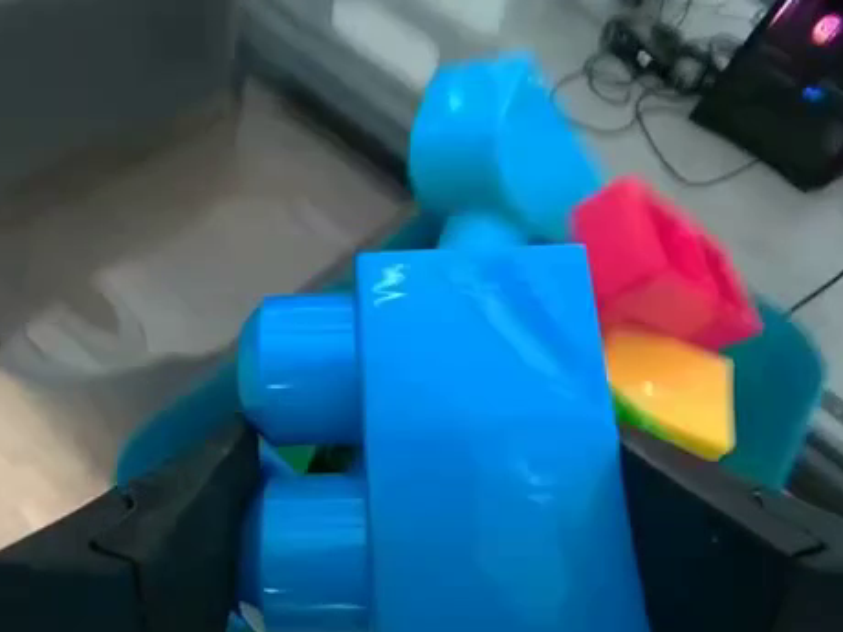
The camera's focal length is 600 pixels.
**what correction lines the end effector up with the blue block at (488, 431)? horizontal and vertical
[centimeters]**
Adjust 1 centimeter to the right and 1 centimeter up.

